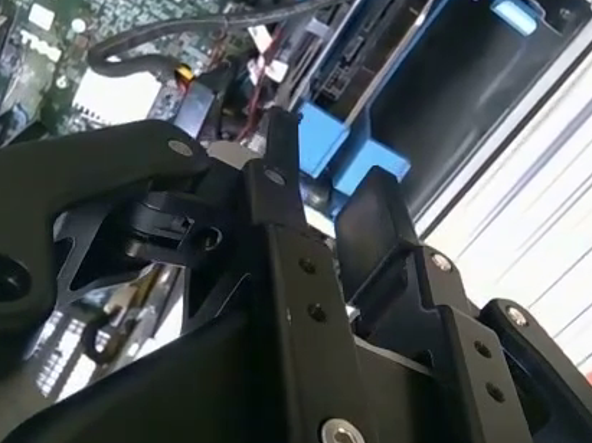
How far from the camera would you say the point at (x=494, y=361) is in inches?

Close to 3.7 inches.

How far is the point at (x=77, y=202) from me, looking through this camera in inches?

The depth is 3.3 inches.

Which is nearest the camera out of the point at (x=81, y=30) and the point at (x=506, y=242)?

The point at (x=81, y=30), by the look of it.

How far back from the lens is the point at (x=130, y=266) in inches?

The camera is 4.1 inches from the point at (x=130, y=266).

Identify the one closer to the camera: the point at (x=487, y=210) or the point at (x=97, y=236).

I'd say the point at (x=97, y=236).

